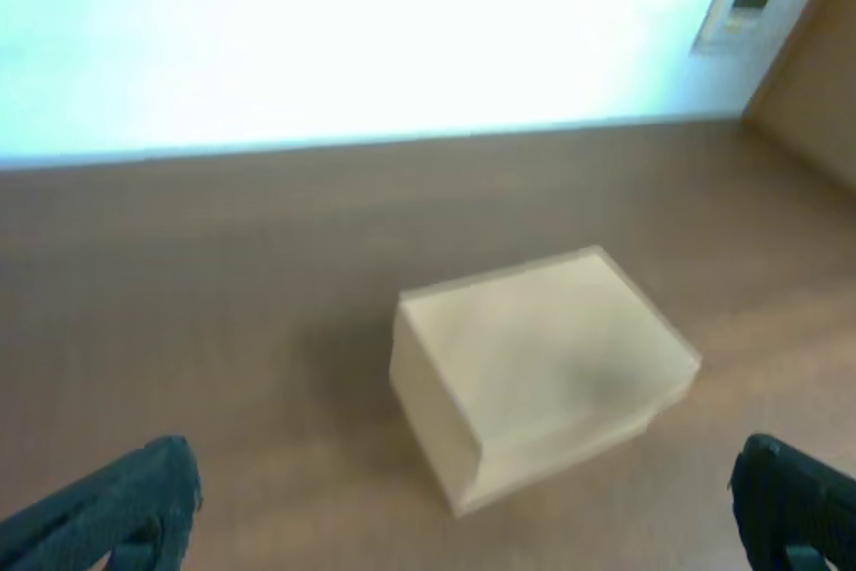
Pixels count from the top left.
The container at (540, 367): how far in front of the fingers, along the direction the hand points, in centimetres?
24.9cm
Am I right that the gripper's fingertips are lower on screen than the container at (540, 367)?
yes
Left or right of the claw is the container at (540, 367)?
right
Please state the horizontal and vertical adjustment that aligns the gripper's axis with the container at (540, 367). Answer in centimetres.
4.8cm to the right, then 16.4cm down
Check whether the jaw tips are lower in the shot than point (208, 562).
no
